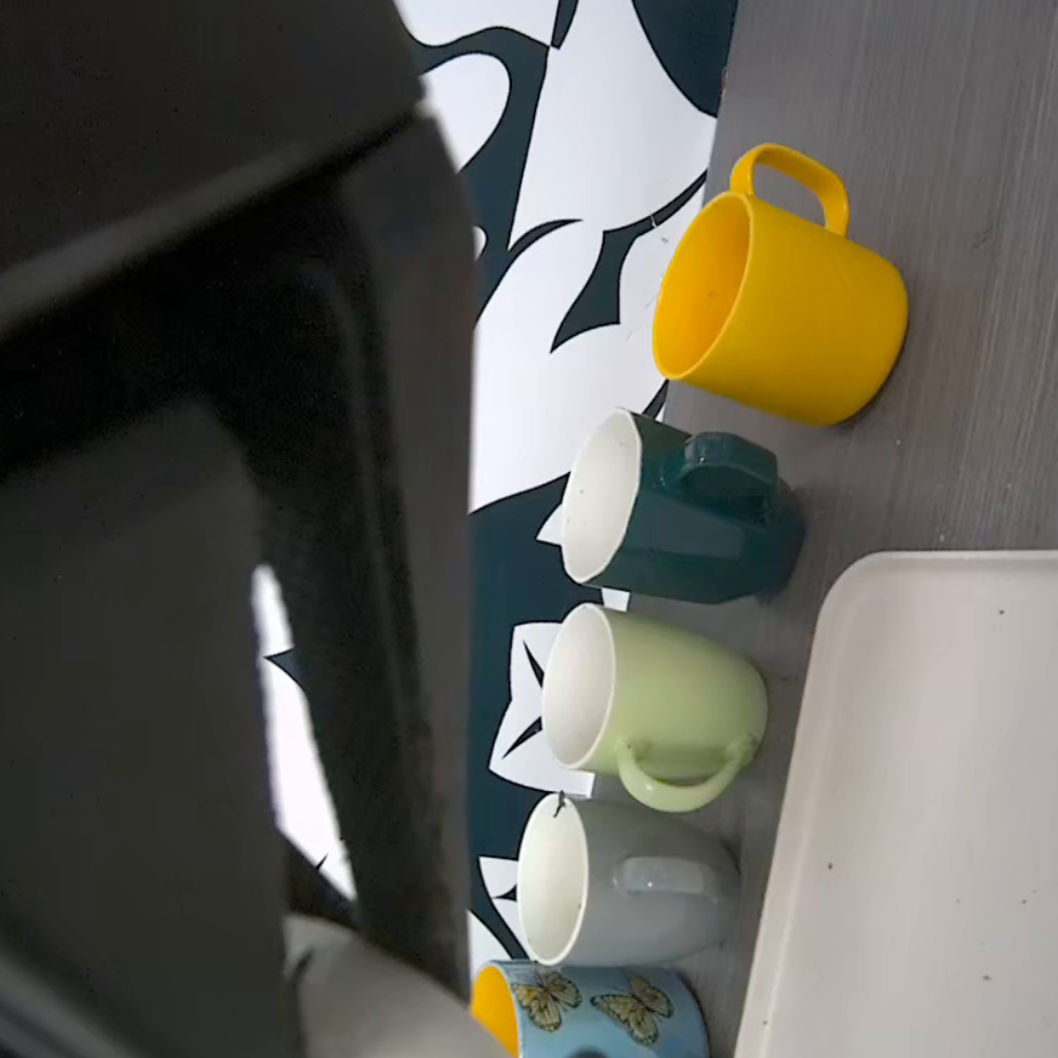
Operator: Which side edge, left or right, would the yellow cup leave the frame through if it took the longest horizontal path out?
Robot: left
Operator: Sorting the teal mug and the yellow cup by pixel row counted from the top, smallest first, which ends up first in the list: the teal mug or the yellow cup?
Robot: the yellow cup
Operator: Using screen coordinates where y increases downward, is the dy needed to move a cursor from the teal mug to the yellow cup positive or negative?
Robot: negative
Operator: Facing the lens head-on, would the yellow cup be off to your left or right?
Robot: left
